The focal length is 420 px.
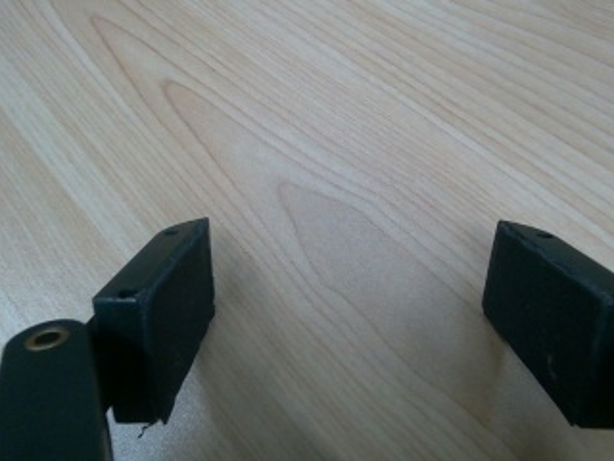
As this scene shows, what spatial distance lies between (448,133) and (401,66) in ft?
0.107

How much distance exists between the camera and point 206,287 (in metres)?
0.095

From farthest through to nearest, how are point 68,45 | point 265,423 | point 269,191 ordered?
point 68,45 > point 269,191 > point 265,423

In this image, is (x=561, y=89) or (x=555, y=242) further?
(x=561, y=89)

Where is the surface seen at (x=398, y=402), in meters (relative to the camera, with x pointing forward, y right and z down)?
(0.095, 0.021, 0.039)

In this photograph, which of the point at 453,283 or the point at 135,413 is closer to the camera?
the point at 135,413

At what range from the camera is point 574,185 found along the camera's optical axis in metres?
0.123

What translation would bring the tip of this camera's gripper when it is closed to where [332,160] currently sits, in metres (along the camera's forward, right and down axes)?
(0.015, -0.001, -0.028)

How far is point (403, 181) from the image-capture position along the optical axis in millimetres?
124

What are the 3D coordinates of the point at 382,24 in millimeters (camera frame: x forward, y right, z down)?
(158, 29, -78)

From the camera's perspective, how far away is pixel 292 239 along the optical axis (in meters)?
0.115

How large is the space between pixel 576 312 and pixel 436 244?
0.049 metres

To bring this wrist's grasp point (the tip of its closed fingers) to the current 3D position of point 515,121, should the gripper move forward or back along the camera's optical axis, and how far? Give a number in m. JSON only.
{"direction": "forward", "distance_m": 0.022}

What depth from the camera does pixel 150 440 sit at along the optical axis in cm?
9.2

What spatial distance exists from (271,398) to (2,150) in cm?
11.3

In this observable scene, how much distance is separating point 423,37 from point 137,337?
5.65 inches

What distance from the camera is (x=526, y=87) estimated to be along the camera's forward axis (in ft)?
0.465

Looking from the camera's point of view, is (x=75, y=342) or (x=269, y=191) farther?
(x=269, y=191)

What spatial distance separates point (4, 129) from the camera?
0.438 feet

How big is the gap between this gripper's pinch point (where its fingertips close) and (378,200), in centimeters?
2.1

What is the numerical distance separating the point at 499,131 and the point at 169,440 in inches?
5.00

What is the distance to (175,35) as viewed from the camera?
0.508ft

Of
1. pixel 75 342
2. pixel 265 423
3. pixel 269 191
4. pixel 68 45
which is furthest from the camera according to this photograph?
pixel 68 45

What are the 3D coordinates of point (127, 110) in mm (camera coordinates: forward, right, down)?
(137, -59, -40)

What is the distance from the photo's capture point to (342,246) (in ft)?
0.373

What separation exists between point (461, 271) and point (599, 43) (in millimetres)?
113

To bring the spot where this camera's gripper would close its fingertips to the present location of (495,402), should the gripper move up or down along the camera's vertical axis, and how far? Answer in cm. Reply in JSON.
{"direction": "down", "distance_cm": 3.3}
